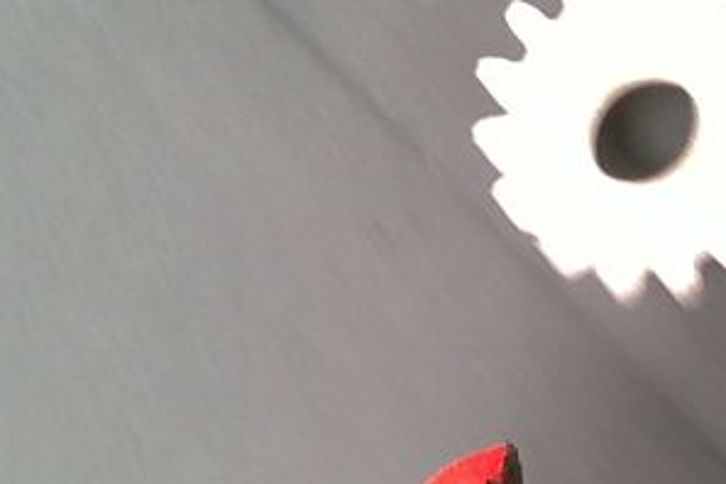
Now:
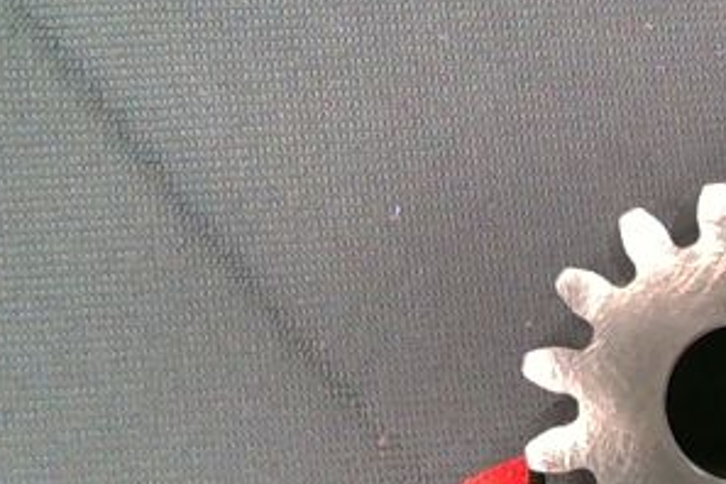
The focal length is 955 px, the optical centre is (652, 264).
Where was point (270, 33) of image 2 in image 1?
out of view
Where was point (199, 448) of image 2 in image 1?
[299, 179]
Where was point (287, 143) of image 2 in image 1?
out of view
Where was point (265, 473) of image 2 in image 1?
[346, 194]
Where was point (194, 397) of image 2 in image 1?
[290, 142]
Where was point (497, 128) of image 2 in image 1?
out of view
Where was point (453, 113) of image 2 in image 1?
out of view
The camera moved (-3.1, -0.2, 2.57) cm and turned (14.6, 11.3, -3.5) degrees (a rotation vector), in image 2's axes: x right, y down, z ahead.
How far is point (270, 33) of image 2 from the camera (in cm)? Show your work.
Match in image 1: out of view, so can't triangulate
Depth ≈ 10.7 cm
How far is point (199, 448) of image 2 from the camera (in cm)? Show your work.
Match in image 1: (299, 179)
Lens distortion: small
Corrected for the turn = (299, 179) rotated by (-14.6, -11.3, 3.5) degrees = (59, 398)
Disparity in x = 59 - 199 = -140 px
Pixels from centre = 59 - 652 = -593 px
Depth = (focal length * move right - pixels from centre * move ahead) / disparity = (955 * (-3.1) - (-593) * 2.57) / (-140) = (-2960.5 - (-1524.01)) / (-140) = -1436.49 / (-140) = 10.3 cm
